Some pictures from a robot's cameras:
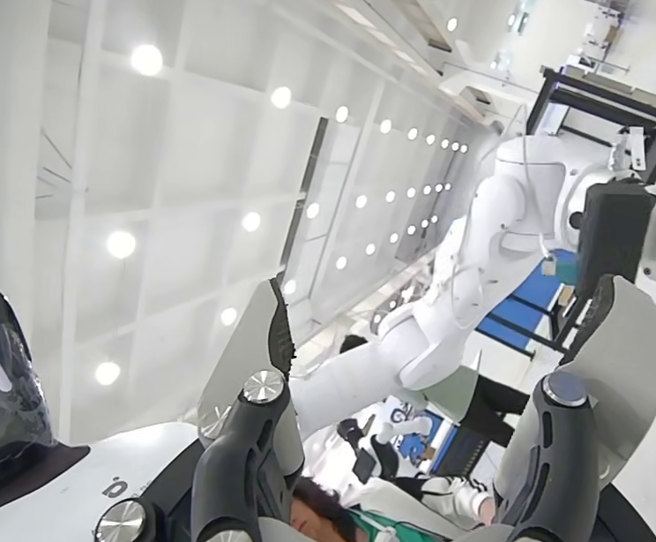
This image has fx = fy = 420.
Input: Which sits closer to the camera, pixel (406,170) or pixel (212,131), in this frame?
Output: pixel (212,131)
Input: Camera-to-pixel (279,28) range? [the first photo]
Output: 4.05 m
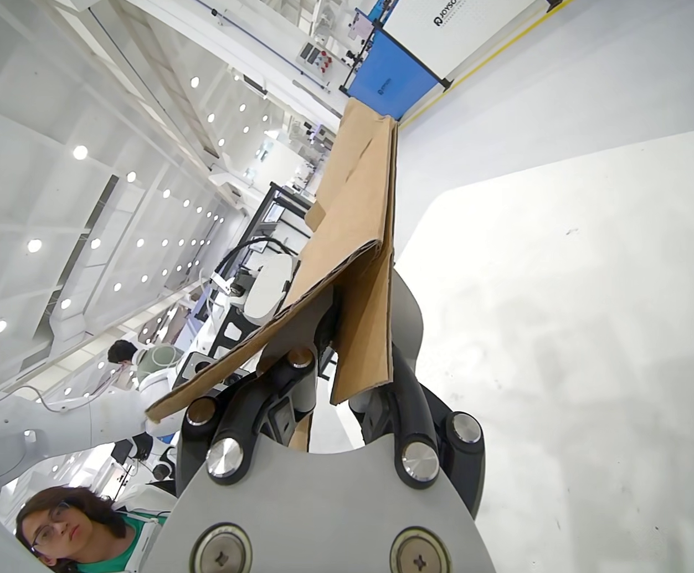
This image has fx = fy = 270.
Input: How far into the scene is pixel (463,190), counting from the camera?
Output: 0.62 m
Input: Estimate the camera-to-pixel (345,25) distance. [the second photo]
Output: 4.37 m
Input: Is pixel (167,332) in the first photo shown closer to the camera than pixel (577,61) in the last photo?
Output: no
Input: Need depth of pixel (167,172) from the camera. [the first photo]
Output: 3.74 m
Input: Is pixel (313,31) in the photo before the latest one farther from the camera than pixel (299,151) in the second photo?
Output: no
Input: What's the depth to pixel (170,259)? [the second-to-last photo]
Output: 4.10 m
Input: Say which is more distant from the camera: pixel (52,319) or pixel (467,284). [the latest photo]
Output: pixel (52,319)
